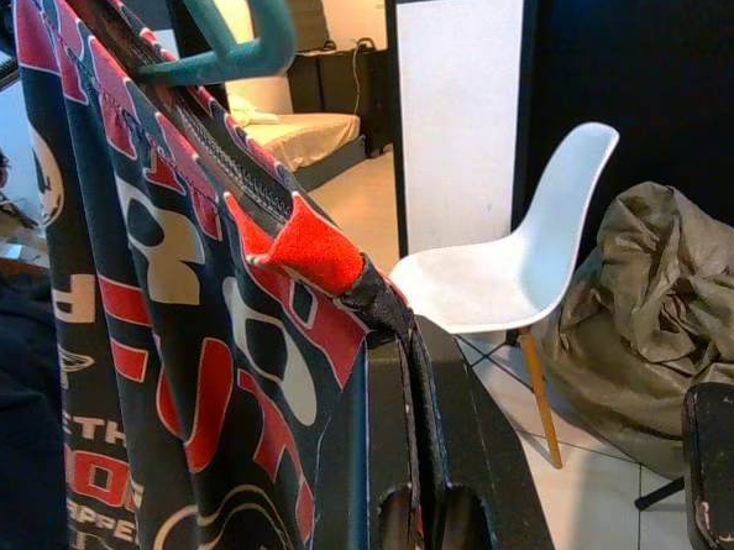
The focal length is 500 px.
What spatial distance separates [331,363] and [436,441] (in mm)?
46

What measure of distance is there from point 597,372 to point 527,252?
0.310 metres

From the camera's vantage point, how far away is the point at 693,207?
108.5 centimetres

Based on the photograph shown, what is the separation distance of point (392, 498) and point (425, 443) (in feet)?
0.033

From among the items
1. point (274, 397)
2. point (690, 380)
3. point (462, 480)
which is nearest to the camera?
point (462, 480)

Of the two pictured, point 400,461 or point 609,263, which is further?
point 609,263

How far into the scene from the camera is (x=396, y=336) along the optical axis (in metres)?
0.087

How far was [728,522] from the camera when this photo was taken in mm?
628

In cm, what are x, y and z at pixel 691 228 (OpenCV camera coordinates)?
(67.8, -9.9, 104.8)

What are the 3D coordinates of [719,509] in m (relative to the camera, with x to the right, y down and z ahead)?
(0.446, 0.297, 0.642)

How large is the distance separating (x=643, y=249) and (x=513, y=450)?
115.5cm

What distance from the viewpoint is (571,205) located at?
0.968 metres

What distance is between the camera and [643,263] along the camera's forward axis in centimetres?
104.2

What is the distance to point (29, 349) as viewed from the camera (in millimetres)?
590

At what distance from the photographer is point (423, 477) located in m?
0.073

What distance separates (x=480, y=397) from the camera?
79mm

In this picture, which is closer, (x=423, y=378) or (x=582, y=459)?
(x=423, y=378)

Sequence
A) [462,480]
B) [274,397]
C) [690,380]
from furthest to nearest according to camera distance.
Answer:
[690,380] > [274,397] > [462,480]

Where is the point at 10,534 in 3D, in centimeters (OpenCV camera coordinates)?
(-39.4, 28.6, 55.0)

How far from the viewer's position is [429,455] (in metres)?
0.071

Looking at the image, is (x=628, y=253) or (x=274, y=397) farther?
(x=628, y=253)

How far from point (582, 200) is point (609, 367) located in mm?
405

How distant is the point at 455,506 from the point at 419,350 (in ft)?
0.086
